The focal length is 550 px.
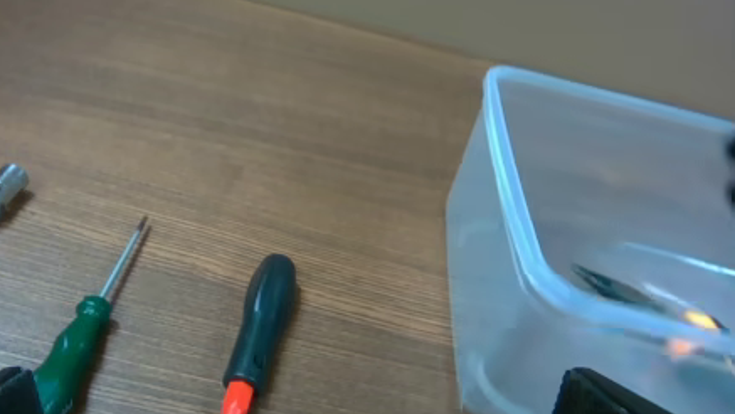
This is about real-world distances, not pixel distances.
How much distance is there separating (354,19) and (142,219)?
14.59 inches

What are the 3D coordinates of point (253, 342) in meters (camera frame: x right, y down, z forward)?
(-0.051, 0.060, 0.239)

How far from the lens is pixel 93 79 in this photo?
385 mm

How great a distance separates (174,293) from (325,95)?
0.24 metres

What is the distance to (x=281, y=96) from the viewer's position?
0.43 m

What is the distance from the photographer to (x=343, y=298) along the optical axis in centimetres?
29.3

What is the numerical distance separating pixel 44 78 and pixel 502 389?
1.191 feet

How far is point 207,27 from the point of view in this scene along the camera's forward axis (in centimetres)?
49.6

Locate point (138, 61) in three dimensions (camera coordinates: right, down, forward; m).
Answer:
(-0.185, -0.118, 0.422)

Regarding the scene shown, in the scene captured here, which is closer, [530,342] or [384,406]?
[530,342]

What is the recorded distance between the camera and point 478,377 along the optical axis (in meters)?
0.25

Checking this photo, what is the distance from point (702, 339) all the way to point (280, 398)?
15.9 centimetres

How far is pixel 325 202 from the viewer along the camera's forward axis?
34.9 cm

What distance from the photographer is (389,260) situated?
325 mm

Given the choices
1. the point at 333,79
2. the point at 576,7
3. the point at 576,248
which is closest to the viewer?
the point at 576,248

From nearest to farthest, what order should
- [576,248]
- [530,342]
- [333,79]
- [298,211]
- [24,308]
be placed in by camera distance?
[530,342], [24,308], [298,211], [576,248], [333,79]

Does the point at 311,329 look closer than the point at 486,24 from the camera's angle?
Yes

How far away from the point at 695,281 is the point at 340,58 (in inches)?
13.06

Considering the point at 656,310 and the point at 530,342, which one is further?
the point at 656,310

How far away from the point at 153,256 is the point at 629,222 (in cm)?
30.5

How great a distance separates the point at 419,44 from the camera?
584mm

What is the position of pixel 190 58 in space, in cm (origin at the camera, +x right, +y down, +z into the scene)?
(-14.9, -12.6, 44.5)

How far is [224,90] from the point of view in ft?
1.38
